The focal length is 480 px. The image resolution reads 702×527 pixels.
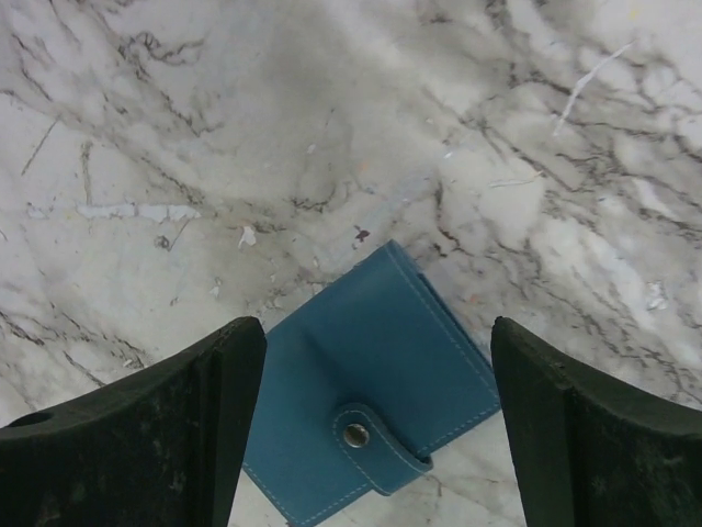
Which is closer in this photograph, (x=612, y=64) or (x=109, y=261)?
(x=612, y=64)

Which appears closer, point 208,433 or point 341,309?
point 208,433

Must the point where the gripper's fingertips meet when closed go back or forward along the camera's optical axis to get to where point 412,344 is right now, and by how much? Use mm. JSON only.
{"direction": "forward", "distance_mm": 24}

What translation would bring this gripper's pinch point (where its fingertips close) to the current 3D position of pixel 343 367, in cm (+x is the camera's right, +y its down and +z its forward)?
(-1.0, 1.9, 3.0)

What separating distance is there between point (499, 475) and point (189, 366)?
14.5 centimetres

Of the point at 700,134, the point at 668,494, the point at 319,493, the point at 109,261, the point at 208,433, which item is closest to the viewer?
the point at 668,494

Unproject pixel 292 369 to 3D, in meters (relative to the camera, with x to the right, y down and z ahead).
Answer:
(-0.022, 0.040, 0.183)

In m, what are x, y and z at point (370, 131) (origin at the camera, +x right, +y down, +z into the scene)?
(0.008, -0.050, 0.182)

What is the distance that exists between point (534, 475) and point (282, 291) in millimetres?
123

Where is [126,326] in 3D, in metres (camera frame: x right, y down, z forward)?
(-0.097, 0.027, 0.214)

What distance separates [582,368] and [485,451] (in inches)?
4.36

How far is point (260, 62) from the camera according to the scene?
18.7cm

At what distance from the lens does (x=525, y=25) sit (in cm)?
16.6

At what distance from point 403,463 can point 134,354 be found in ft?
0.410

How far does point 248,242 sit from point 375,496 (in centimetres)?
12.1

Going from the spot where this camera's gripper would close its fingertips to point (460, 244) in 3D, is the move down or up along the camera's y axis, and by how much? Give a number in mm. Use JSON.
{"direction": "up", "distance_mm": 27}

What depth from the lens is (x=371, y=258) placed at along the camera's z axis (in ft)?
0.571

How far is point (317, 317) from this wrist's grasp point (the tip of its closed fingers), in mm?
36

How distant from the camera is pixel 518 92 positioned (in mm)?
170

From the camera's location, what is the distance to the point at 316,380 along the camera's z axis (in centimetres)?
18.1

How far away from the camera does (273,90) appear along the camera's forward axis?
18.7cm

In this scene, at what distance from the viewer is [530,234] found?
176 mm

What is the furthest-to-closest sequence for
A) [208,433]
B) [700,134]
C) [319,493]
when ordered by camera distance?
[319,493], [700,134], [208,433]

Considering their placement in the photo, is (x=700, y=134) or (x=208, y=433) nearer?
(x=208, y=433)

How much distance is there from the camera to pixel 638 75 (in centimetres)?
16.1

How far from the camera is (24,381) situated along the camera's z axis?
0.747 feet

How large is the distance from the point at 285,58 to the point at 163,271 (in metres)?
0.100
